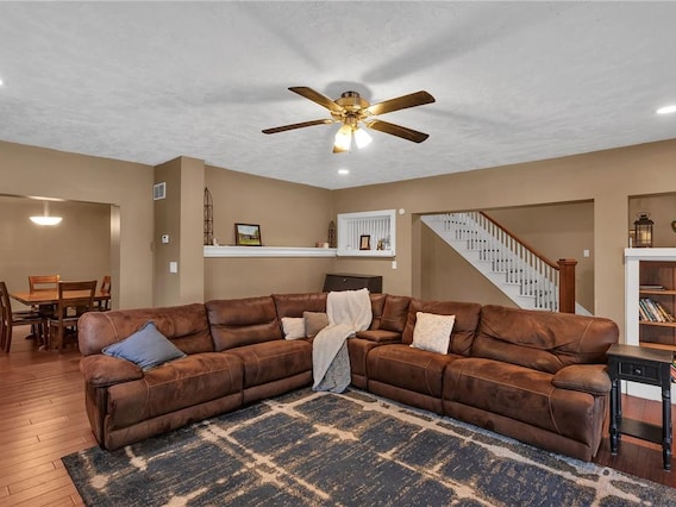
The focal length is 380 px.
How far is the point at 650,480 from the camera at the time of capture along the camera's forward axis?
2.38m

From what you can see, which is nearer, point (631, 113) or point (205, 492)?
point (205, 492)

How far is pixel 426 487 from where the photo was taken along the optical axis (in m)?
2.32

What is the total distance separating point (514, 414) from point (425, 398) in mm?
795

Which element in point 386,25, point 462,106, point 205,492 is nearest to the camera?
point 386,25

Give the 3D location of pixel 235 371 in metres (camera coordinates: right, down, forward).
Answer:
(-0.93, 1.07, 3.44)

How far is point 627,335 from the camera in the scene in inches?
152

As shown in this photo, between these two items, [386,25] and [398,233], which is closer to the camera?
[386,25]

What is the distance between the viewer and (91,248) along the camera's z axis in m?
8.30

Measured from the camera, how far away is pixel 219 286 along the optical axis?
5324mm

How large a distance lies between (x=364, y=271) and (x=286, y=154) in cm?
270

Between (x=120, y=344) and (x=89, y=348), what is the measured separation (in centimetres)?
26

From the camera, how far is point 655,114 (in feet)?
10.00

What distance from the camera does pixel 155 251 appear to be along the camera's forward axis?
512 cm

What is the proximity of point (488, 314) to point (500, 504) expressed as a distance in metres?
1.92

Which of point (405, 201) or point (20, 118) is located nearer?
point (20, 118)

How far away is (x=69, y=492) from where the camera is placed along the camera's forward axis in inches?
91.6

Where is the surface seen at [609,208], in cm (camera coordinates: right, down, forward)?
(295, -48, 403)

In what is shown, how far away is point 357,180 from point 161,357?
152 inches

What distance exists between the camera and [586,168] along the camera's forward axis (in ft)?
13.7

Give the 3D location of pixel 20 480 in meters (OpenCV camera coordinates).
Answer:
(-2.02, 1.44, 2.45)

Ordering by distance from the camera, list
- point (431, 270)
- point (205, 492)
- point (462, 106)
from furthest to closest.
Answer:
1. point (431, 270)
2. point (462, 106)
3. point (205, 492)

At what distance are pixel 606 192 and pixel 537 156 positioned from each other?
82 cm
